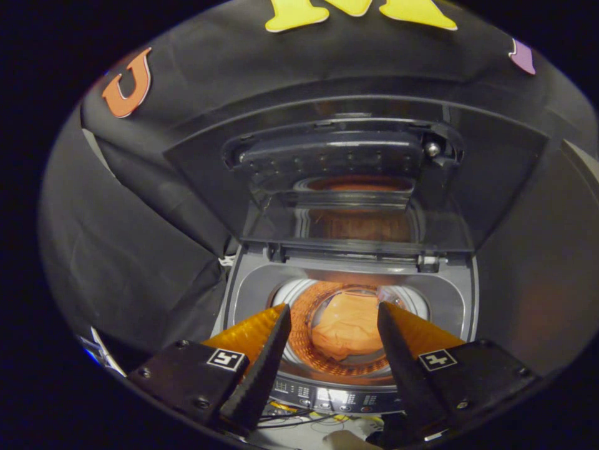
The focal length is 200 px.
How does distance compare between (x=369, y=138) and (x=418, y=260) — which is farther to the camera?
(x=418, y=260)

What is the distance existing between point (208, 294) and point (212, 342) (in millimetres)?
1201

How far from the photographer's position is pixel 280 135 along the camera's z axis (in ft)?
0.438

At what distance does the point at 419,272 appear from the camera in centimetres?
20.2

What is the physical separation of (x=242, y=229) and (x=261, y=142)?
148mm

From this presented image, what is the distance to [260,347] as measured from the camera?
0.093m

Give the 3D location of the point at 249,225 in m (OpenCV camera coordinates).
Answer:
(-0.063, 0.001, 0.247)

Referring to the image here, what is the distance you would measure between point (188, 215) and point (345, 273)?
33.02 inches

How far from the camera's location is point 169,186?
26.94 inches

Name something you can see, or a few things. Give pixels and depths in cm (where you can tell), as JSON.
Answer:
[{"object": "top-loading washing machine", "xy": [460, 294], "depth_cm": 16.8}, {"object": "drum", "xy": [298, 312]}, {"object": "orange garment", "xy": [348, 331]}]

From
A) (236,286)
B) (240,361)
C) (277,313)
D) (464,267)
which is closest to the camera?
(240,361)

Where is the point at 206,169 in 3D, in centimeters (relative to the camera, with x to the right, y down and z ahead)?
(-9.9, -6.5, 18.5)

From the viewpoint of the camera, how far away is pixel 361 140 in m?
0.116

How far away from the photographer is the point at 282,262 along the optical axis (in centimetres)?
27.0

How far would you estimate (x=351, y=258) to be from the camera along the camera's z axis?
0.243 metres

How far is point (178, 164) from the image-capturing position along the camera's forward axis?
188mm

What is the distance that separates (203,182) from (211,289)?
116.3 cm

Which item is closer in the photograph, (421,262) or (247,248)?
(421,262)
